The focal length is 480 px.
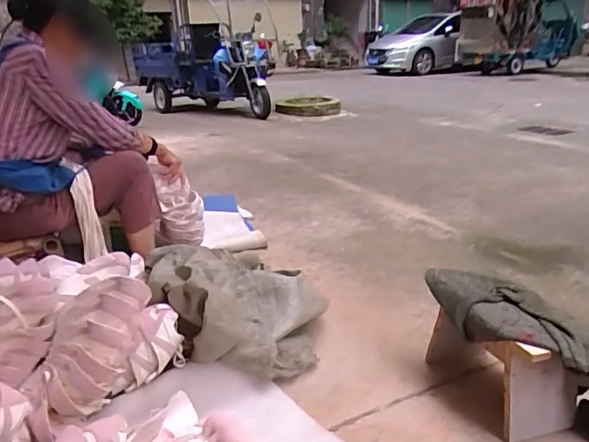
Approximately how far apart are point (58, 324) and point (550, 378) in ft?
3.280

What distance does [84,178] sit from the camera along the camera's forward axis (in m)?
1.340

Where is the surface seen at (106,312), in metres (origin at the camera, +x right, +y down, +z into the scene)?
(-0.368, 0.178, 0.932)

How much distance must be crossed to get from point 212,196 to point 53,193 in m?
1.177

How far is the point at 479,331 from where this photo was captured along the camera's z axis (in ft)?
3.218

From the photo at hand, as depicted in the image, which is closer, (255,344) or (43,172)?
(255,344)

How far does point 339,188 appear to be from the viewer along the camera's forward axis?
9.078 ft

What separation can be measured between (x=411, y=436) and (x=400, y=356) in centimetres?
26.4

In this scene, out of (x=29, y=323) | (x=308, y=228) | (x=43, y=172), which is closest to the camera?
(x=29, y=323)

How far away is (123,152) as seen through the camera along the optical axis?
1355 millimetres

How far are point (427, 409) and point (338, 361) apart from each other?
0.824 ft

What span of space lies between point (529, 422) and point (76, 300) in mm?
958

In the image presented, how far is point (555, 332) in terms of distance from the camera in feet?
2.968

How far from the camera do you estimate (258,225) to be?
225.6 centimetres

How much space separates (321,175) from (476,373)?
76.36 inches

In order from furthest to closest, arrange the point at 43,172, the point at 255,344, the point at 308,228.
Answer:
the point at 308,228, the point at 43,172, the point at 255,344

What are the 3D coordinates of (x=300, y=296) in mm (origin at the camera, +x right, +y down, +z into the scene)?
(17, 202, 1269)

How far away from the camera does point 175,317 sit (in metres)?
1.082

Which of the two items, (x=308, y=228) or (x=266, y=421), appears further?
(x=308, y=228)

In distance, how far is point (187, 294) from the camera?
3.525ft

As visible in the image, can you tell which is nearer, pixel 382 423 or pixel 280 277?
pixel 382 423

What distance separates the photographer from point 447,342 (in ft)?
3.897

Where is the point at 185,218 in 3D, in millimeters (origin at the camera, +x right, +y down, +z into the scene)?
(-376, -7, 1651)
